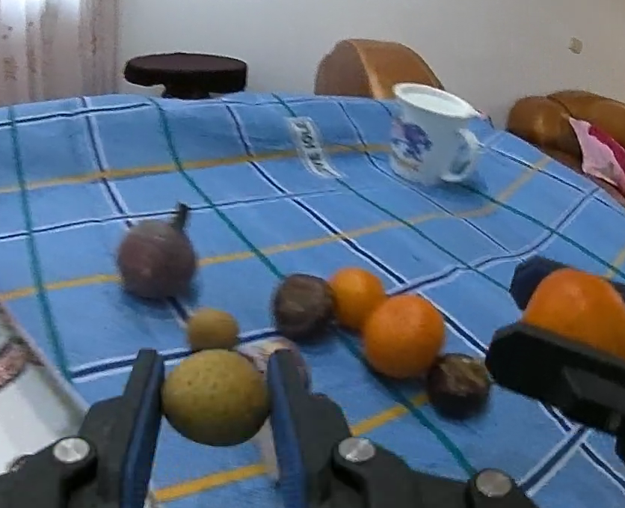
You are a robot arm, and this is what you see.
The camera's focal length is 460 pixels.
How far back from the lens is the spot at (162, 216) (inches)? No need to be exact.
14 in.

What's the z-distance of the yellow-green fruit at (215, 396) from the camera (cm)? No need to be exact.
10 cm.

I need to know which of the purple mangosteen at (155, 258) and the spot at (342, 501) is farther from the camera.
The purple mangosteen at (155, 258).

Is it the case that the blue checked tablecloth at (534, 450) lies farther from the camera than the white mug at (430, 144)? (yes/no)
No.

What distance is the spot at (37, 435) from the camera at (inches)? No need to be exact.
6 in.

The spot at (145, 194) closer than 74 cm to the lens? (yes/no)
Yes.

